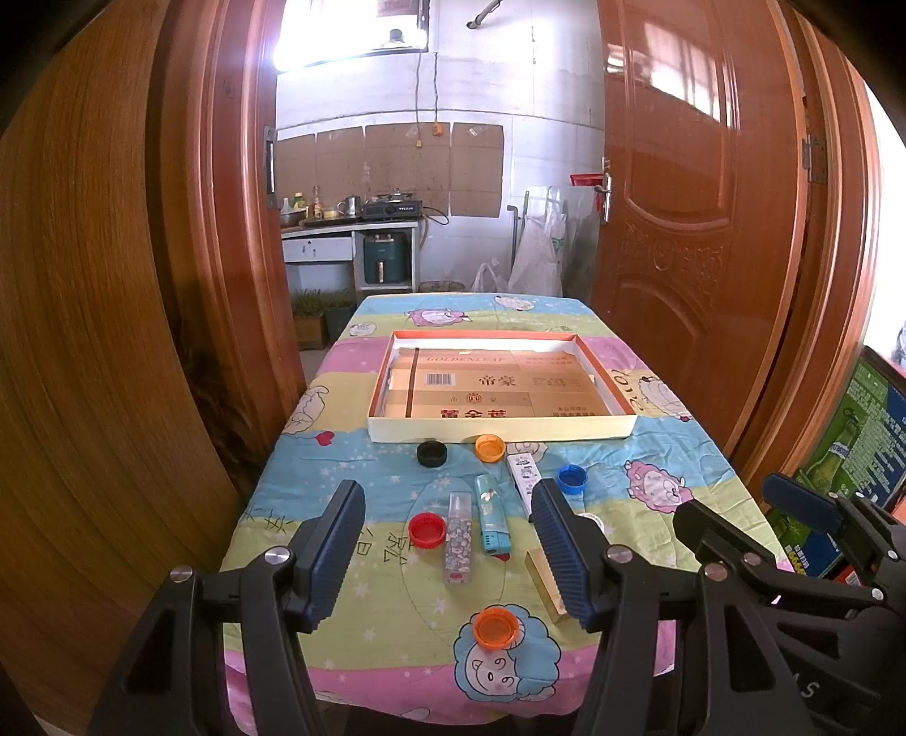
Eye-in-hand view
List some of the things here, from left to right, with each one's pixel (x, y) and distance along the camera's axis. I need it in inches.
1. black gas stove: [397, 205], 62.2 in
2. red bottle cap: [427, 530], 10.7 in
3. black bottle cap: [430, 453], 13.6 in
4. shallow cardboard box: [435, 384], 18.0 in
5. white plastic bag: [486, 279], 59.4 in
6. orange bottle cap: [489, 448], 14.1 in
7. orange bottle cap: [495, 628], 7.8 in
8. white plastic bag: [536, 269], 62.0 in
9. wooden block: [537, 565], 9.2 in
10. blue bottle cap: [571, 479], 12.5 in
11. shallow cardboard box: [624, 420], 14.1 in

